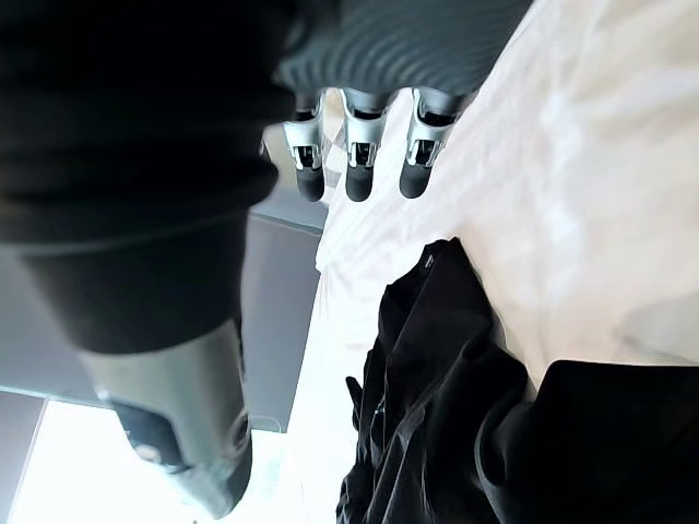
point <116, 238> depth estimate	4.6 centimetres.
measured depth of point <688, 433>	8.6 centimetres.
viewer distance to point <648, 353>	11.4 centimetres.
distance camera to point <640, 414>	9.5 centimetres.
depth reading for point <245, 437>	8.1 centimetres.
